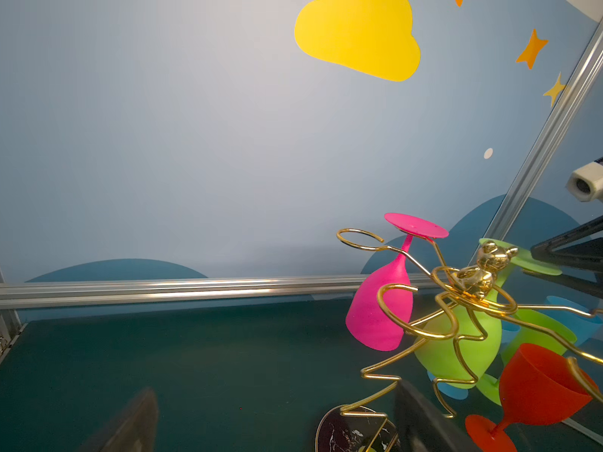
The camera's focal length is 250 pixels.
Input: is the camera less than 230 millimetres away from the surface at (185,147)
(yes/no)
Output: no
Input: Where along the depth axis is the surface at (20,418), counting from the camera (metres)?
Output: I'd say 0.28 metres.
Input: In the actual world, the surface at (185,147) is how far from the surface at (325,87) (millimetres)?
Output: They're about 262 millimetres apart.
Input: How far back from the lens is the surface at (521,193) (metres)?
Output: Looks like 0.77 metres.
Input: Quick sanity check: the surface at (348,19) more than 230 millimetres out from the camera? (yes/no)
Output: yes
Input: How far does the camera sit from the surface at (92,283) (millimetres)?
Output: Roughly 414 millimetres from the viewpoint.
